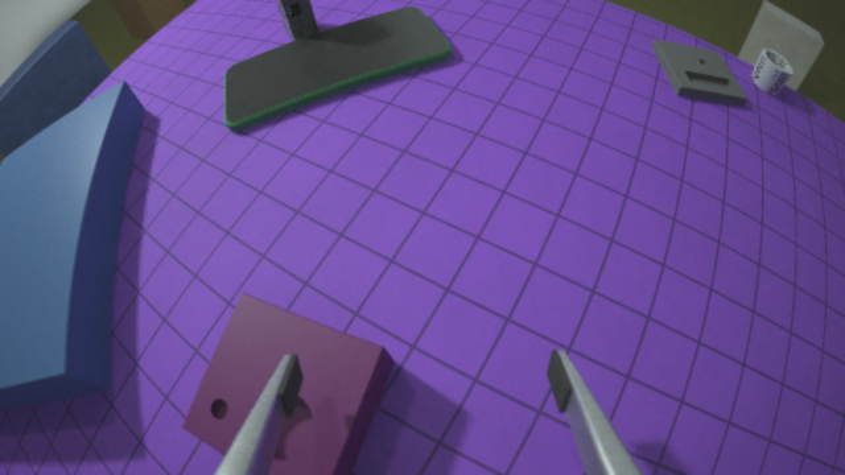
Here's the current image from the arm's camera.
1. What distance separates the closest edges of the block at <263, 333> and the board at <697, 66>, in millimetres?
approximately 242 mm
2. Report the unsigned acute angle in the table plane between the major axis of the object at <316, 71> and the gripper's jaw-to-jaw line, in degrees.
approximately 20 degrees
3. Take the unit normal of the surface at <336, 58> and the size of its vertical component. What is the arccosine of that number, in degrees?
approximately 0 degrees
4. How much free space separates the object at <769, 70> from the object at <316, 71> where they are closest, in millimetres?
approximately 247 mm
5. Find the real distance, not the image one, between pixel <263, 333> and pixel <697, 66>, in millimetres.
approximately 316 mm
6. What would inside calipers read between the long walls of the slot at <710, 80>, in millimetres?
approximately 12 mm
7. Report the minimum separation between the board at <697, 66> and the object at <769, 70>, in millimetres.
approximately 32 mm
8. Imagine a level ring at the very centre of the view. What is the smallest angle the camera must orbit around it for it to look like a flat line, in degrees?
approximately 61 degrees
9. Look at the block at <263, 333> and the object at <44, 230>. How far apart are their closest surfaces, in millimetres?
approximately 73 mm
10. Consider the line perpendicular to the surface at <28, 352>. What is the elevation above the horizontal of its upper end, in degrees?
approximately 90 degrees
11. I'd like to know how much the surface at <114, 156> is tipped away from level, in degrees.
approximately 90 degrees
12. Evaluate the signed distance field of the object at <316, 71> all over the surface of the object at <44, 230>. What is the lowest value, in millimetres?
approximately 80 mm
